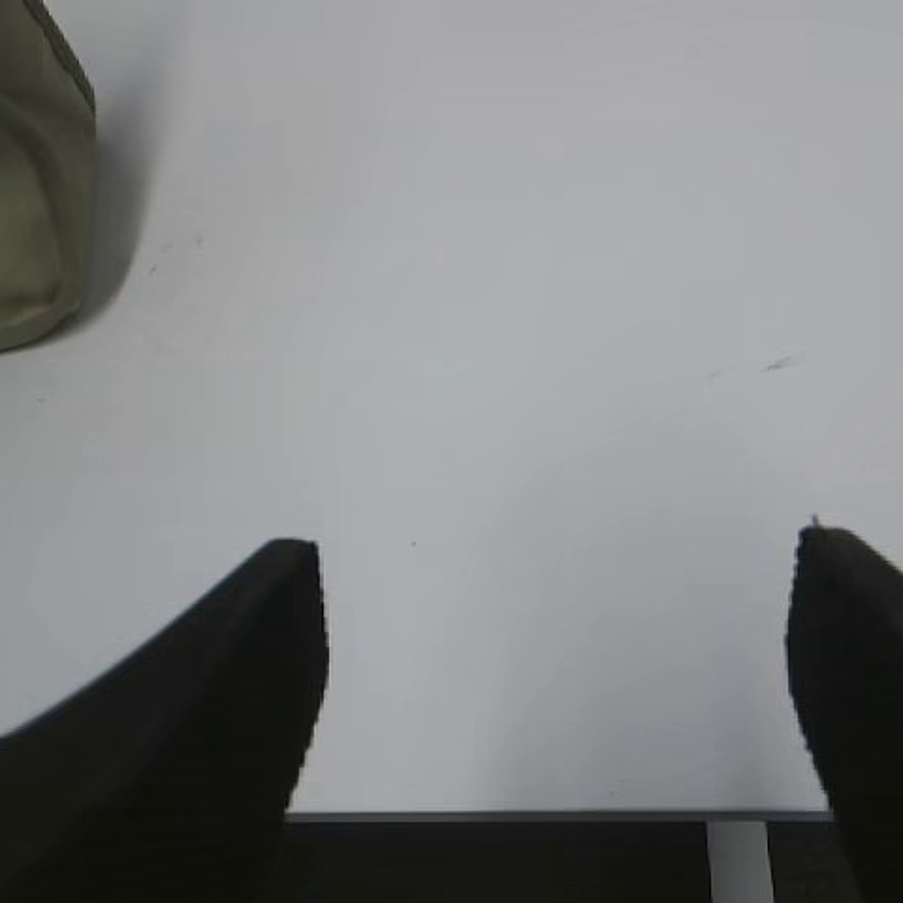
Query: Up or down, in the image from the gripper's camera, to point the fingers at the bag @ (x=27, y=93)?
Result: Up.
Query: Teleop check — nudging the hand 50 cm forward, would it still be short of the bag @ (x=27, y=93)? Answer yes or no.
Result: No.
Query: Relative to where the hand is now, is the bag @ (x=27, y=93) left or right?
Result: Left.
